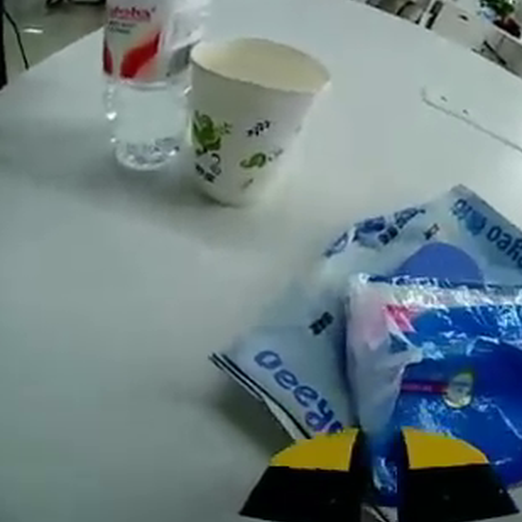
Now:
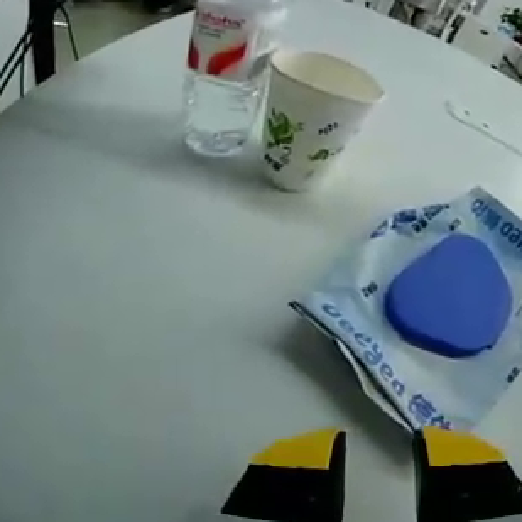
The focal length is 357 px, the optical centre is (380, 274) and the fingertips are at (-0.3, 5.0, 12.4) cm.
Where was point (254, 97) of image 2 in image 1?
[183, 97]
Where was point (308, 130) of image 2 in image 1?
[236, 133]
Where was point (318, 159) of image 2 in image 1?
[254, 166]
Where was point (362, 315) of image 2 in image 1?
[311, 358]
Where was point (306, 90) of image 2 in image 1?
[231, 85]
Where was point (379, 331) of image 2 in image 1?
[332, 377]
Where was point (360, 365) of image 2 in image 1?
[300, 431]
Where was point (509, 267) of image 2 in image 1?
[497, 279]
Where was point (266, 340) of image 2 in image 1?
[197, 395]
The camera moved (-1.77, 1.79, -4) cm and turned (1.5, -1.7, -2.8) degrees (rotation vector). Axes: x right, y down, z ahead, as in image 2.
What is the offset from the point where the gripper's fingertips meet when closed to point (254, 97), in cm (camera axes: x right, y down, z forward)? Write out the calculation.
Match in image 1: (183, 97)
Lens distortion: too large to triangulate
Depth ≈ 20.4 cm
Right of the camera ≈ -8.3 cm
Down from the camera ≈ -11.7 cm
From the fingertips = (right, down, depth) - fingertips = (-8.3, -11.7, 20.4) - (-0.3, 5.0, 12.4) = (-8.0, -16.7, 8.0) cm
Would closing now pinch that exact spot? no
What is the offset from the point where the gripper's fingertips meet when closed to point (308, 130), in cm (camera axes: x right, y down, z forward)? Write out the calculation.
Match in image 1: (236, 133)
Lens distortion: too large to triangulate
Depth ≈ 19.5 cm
Right of the camera ≈ -4.3 cm
Down from the camera ≈ -8.5 cm
From the fingertips = (right, down, depth) - fingertips = (-4.3, -8.5, 19.5) - (-0.3, 5.0, 12.4) = (-4.0, -13.5, 7.1) cm
Would closing now pinch that exact spot? no
